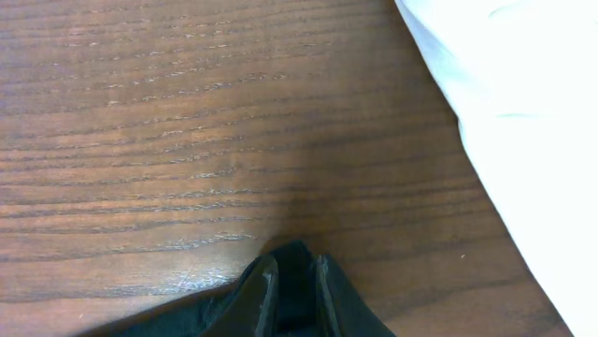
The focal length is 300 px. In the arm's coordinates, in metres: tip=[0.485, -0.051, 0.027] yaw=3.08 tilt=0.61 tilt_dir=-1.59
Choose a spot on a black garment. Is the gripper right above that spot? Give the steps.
Black garment: at (293, 300)
Spot straight below the gripper: (298, 264)
Offset right in the image ≈ -0.002 m
Offset up in the image ≈ -0.014 m
Image right, in the arm's axes = (cos(yaw), sin(yaw)) = (cos(3.08), sin(3.08)) = (-0.998, 0.062)
Image up, in the arm's axes = (-sin(yaw), cos(yaw)) = (-0.062, -0.998)
Move = offset right × image right + offset up × image up = -0.002 × (-0.998, 0.062) + (-0.014) × (-0.062, -0.998) = (0.003, 0.014) m
New position = tip + move = (0.485, -0.051) + (0.003, 0.014) = (0.488, -0.037) m
Length of the move = √(0.003² + 0.014²) = 0.014 m
Lined up (within 0.02 m)? 0.014 < 0.02, so yes
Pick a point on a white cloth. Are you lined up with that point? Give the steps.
White cloth: at (509, 50)
Spot straight below the gripper: (298, 264)
Offset right in the image ≈ 0.085 m
Offset up in the image ≈ 0.086 m
Image right, in the arm's axes = (cos(yaw), sin(yaw)) = (cos(3.08), sin(3.08)) = (-0.998, 0.062)
Image up, in the arm's axes = (-sin(yaw), cos(yaw)) = (-0.062, -0.998)
Move = offset right × image right + offset up × image up = 0.085 × (-0.998, 0.062) + 0.086 × (-0.062, -0.998) = (-0.090, -0.081) m
New position = tip + move = (0.485, -0.051) + (-0.090, -0.081) = (0.395, -0.132) m
Length of the move = √((-0.090)² + (-0.081)²) = 0.121 m
Lined up (within 0.02 m)? 0.121 ≥ 0.02, so no
